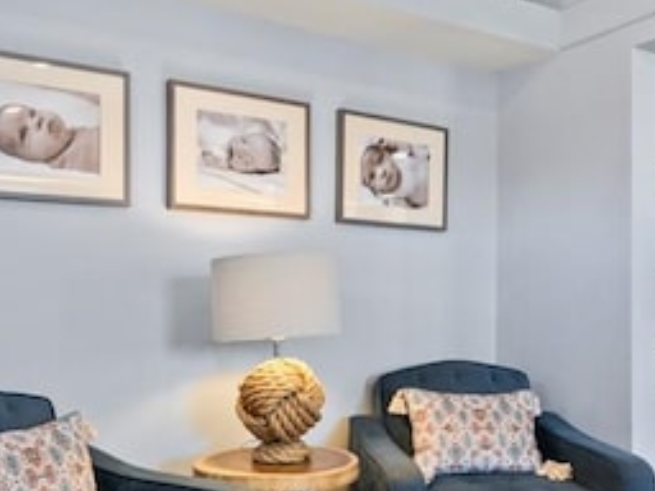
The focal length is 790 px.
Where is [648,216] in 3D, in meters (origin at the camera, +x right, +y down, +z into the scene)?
(1.24, -0.10, 3.04)

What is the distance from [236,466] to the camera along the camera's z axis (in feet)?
7.59

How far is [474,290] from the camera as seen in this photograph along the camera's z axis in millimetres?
3487

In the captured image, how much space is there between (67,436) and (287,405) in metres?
0.64

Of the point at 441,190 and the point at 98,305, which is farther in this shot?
the point at 441,190

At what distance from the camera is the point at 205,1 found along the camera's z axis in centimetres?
287

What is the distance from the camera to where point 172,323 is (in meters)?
2.73

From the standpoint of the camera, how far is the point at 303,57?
3112 mm

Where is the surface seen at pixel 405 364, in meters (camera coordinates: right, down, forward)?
(0.33, 0.51, 3.26)

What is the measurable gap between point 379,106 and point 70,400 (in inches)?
66.0

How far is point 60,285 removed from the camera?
254cm

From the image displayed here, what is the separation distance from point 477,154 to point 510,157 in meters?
0.15

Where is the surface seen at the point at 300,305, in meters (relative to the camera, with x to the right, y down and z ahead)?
(-0.08, 0.19, 2.41)

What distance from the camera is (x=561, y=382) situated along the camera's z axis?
3209mm

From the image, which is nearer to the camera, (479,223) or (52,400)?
(52,400)

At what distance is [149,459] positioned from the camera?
2.66m

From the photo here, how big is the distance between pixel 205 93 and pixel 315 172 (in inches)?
20.5

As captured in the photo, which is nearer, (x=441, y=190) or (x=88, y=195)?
(x=88, y=195)

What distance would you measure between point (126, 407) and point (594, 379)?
5.89 feet

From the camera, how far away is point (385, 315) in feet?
10.6

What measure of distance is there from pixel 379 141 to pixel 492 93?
2.29ft
